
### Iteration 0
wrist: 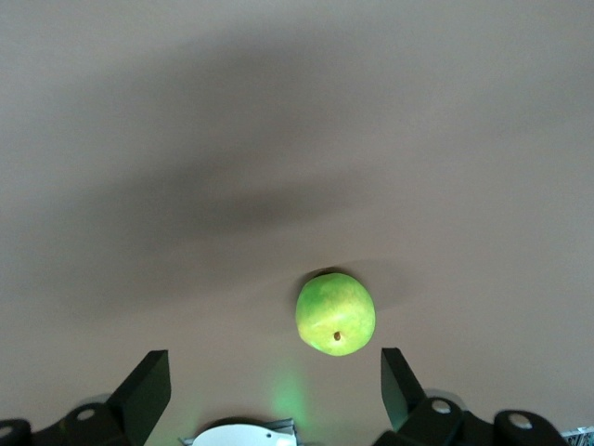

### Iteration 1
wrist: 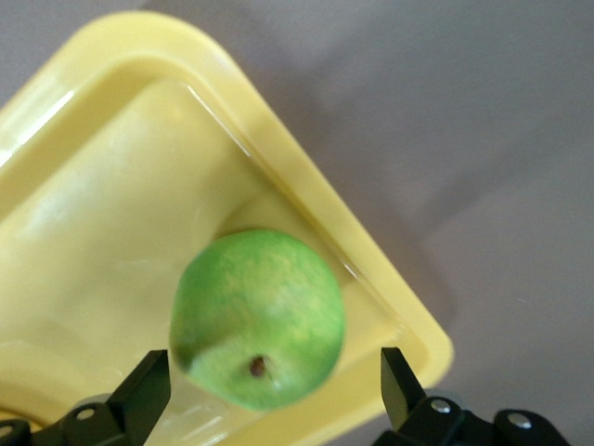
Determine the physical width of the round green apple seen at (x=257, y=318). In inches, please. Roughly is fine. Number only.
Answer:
3
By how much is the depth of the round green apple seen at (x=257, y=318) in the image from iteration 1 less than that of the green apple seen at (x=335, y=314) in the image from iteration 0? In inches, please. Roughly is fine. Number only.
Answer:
8
